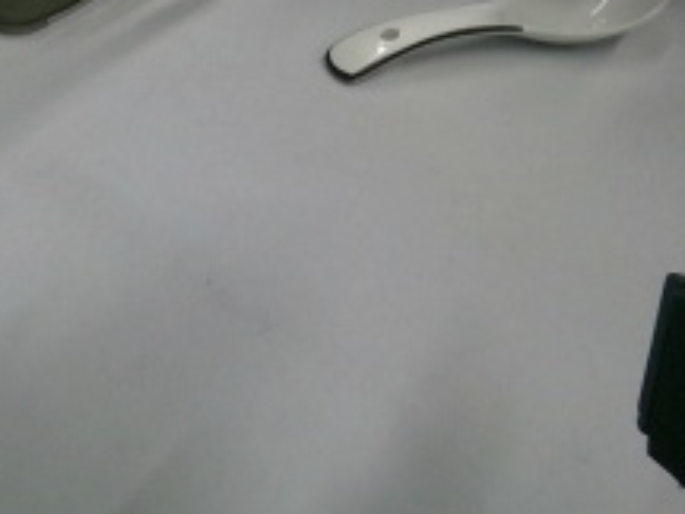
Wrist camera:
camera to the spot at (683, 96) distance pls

Close to 25.8 cm.

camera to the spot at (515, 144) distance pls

Close to 22.1 cm.

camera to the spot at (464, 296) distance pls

Close to 17.6 cm.

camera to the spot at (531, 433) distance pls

Close to 15.6 cm.

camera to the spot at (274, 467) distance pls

Close to 13.7 cm.

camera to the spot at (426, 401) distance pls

Close to 15.5 cm.

